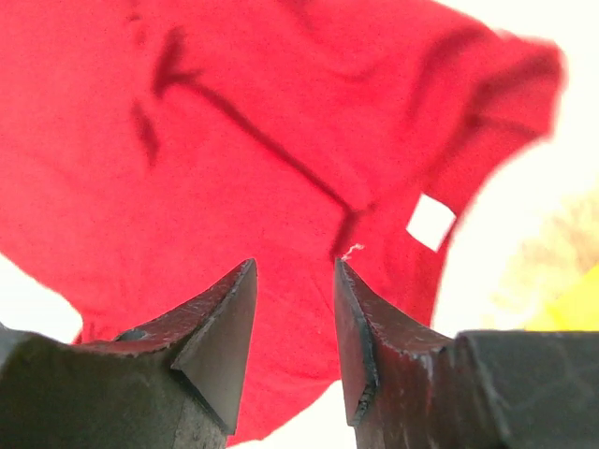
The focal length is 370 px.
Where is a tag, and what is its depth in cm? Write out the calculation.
Position in the image: (431, 220)
Edge pixels: (419, 240), (440, 203)
Size in the image = √((440 - 419)² + (240 - 203)²) = 43 px
Actual size ≈ 2.8 cm
Distance = focal length · actual size / size in the image = 370 · 2.8 / 43 = 24.1 cm
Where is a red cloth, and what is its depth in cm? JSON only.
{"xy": [185, 137], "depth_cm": 27.5}
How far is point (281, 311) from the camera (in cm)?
28.9
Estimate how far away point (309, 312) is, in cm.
28.1
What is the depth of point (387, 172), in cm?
23.1
